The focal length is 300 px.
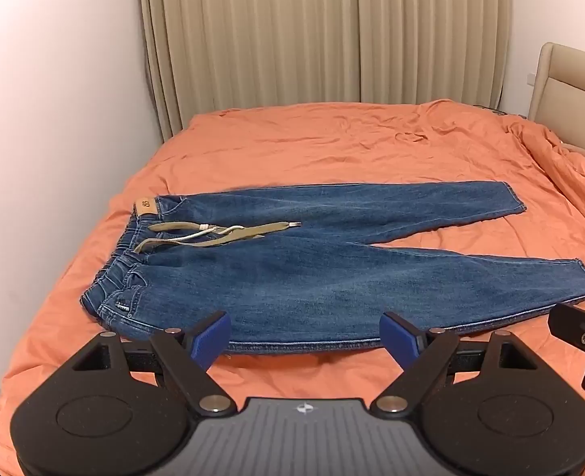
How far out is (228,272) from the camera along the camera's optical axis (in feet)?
1.627

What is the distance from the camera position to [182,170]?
31.55 inches

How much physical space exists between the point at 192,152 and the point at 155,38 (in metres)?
1.290

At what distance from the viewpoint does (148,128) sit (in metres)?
1.766

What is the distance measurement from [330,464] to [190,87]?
2155mm

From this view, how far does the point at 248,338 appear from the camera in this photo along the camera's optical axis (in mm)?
368

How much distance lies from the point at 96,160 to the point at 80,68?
1.543 feet

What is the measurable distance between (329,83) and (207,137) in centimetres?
111.7

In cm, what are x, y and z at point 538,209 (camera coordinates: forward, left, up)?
(63.3, -69.6, 8.6)

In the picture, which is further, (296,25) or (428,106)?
(296,25)

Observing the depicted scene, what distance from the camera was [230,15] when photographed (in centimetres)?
148.1

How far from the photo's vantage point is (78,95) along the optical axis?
98.8cm

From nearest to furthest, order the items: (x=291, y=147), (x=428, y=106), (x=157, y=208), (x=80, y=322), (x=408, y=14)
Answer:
(x=80, y=322), (x=157, y=208), (x=291, y=147), (x=428, y=106), (x=408, y=14)

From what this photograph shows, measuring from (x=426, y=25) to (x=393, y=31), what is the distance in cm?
26.6

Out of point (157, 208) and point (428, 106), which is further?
point (428, 106)

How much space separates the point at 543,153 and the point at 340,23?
4.716 ft

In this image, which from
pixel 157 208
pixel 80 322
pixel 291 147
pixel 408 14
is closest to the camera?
pixel 80 322

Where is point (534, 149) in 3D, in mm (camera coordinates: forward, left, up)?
(884, -983, 368)

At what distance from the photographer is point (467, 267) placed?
1.544 feet

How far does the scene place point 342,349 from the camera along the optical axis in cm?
35.6

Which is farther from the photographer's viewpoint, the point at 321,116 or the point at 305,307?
the point at 321,116

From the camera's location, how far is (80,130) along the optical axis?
1.046 meters

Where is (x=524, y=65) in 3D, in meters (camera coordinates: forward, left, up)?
(1.462, -1.735, 1.328)
